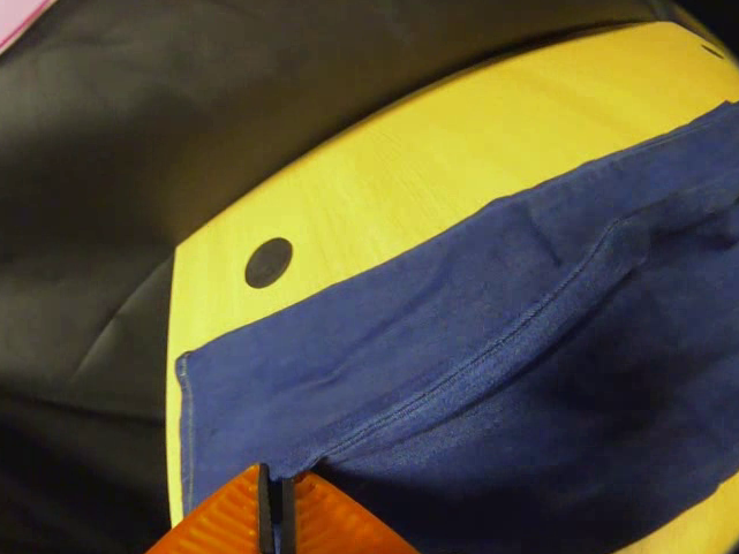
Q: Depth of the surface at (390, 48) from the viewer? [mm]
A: Roughly 340mm.
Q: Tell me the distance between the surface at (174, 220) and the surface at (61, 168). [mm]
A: I'd say 168mm.
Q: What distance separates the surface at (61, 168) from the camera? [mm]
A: About 282mm.
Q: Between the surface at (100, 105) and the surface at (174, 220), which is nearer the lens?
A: The surface at (100, 105) is in front.
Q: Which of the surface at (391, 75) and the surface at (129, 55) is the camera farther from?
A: It would be the surface at (391, 75).
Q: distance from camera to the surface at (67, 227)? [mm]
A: It's about 338mm away.
